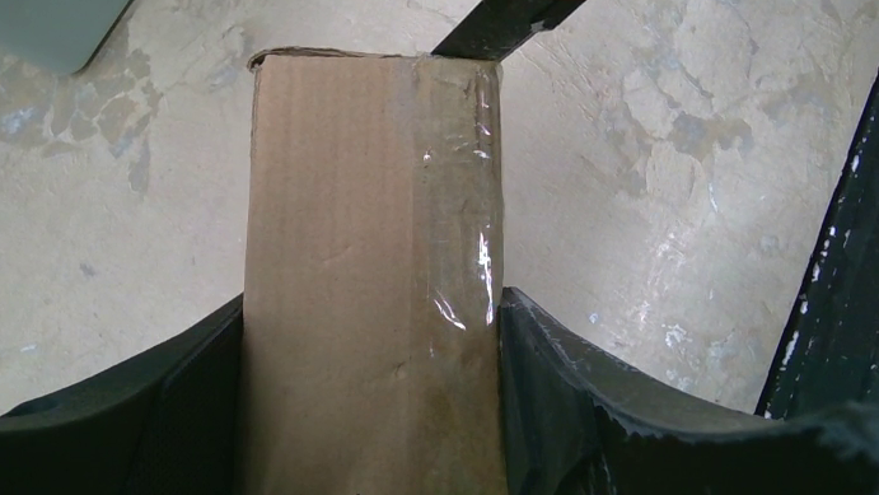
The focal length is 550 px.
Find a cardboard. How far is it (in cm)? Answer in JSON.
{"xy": [373, 265], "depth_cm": 12.3}
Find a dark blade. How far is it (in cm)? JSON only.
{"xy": [515, 12], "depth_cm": 11.8}
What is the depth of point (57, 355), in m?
0.307
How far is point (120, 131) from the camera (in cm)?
33.1
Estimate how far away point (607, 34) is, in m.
0.332
